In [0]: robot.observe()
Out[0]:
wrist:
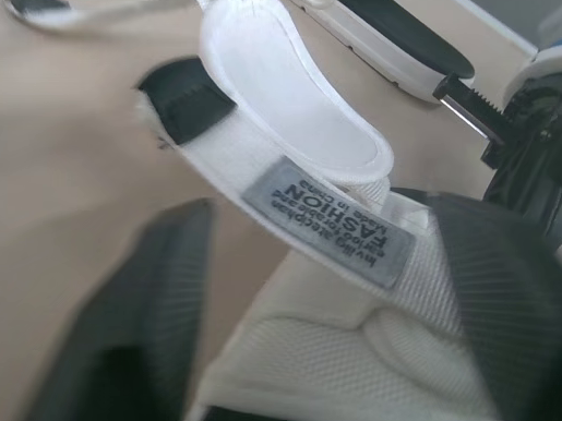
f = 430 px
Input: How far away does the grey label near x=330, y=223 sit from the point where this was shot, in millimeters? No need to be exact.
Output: 91
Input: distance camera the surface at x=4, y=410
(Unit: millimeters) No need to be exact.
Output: 93
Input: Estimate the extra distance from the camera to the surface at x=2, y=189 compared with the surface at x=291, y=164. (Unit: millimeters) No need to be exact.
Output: 31
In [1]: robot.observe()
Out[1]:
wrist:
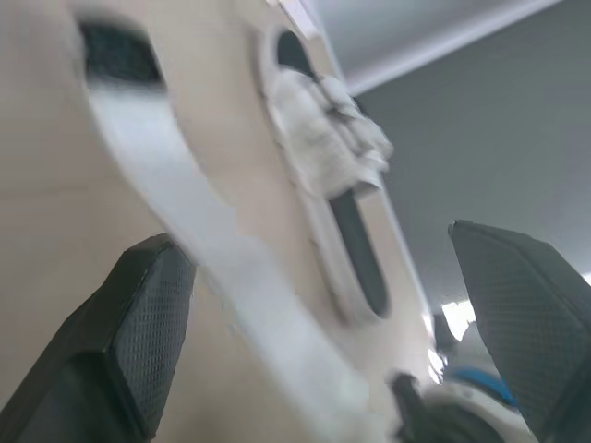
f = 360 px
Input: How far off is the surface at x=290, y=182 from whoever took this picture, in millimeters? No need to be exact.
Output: 281
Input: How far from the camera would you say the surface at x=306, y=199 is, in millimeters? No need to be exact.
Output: 279
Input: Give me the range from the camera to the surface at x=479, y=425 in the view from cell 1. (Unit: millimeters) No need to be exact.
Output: 191
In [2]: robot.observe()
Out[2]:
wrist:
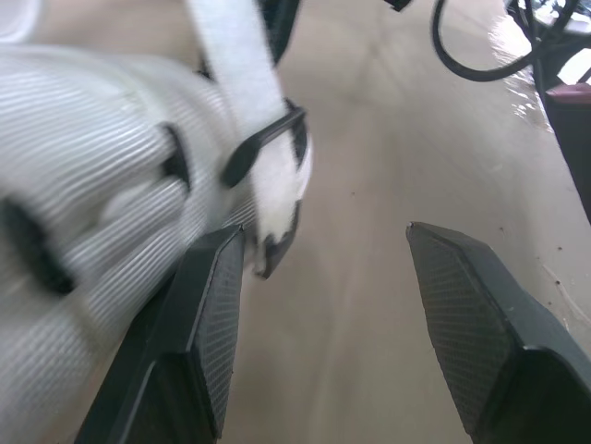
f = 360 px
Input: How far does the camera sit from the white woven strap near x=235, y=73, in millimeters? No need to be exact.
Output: 89
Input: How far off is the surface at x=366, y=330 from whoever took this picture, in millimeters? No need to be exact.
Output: 115
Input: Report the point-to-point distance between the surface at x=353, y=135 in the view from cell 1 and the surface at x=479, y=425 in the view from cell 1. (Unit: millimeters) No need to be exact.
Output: 198
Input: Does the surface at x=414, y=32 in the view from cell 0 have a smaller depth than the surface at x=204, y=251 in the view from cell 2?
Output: No.
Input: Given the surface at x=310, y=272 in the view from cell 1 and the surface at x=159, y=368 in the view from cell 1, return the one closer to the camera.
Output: surface at x=159, y=368 in the view from cell 1
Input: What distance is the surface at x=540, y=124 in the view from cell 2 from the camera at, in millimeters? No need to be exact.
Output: 232
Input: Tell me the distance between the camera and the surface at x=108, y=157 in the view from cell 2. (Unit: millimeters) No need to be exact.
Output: 60
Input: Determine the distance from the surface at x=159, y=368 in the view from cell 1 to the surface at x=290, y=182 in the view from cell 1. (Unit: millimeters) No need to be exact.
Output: 219
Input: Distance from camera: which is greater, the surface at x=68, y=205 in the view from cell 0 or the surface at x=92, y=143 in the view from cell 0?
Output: surface at x=92, y=143 in the view from cell 0
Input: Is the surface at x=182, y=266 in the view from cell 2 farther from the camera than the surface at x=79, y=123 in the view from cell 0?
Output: No.
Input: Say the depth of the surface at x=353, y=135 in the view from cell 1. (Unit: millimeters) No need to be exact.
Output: 271
